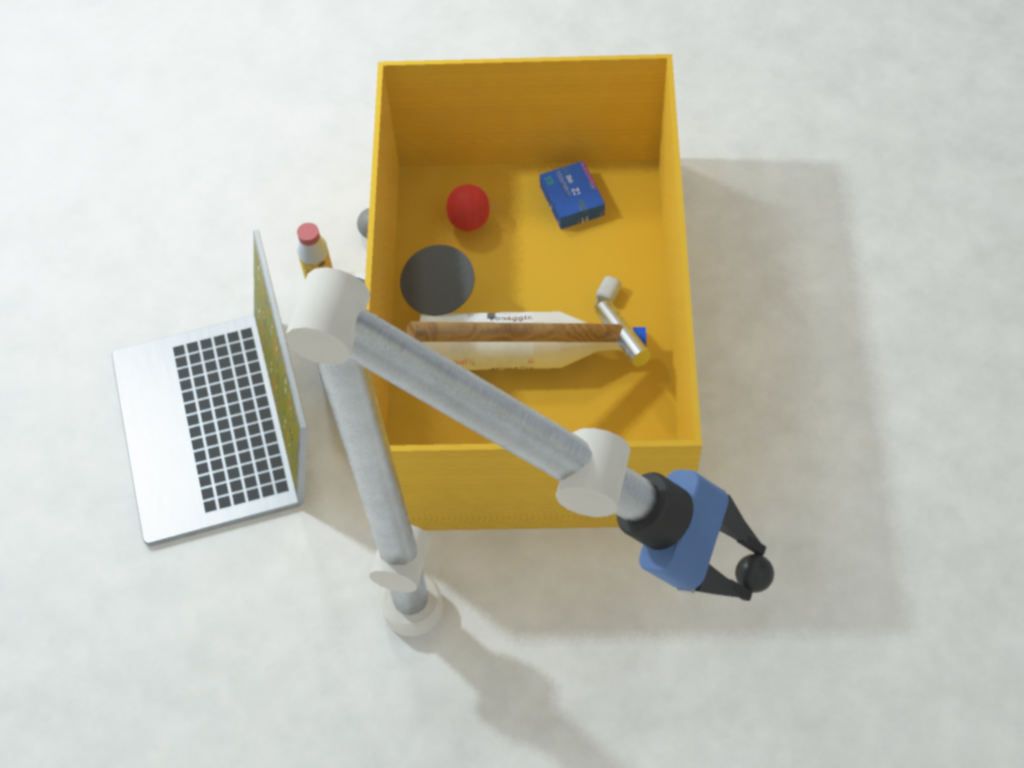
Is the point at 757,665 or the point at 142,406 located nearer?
the point at 757,665

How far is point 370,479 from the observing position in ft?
4.841

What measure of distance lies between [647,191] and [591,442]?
879mm

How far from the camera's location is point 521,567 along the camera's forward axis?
185.4cm

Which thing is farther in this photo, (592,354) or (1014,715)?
(592,354)

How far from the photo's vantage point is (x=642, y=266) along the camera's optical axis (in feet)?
6.814

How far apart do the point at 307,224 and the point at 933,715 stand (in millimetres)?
1020

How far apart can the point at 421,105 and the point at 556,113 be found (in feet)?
0.628

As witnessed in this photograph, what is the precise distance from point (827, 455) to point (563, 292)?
430mm

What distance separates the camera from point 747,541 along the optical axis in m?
1.487

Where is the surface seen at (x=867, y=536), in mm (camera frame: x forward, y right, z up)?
(1859, 450, -193)

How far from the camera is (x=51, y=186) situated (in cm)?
219.1

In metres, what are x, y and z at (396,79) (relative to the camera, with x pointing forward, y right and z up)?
(2.020, -0.159, 0.419)

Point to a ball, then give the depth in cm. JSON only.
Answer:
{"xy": [754, 572], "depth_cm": 148.3}

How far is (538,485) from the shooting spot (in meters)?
1.773

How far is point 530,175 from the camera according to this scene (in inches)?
85.27

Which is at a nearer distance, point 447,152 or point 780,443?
point 780,443

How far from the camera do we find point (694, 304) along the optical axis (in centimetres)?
204.5

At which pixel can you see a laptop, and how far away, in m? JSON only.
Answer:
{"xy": [214, 421], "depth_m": 1.963}
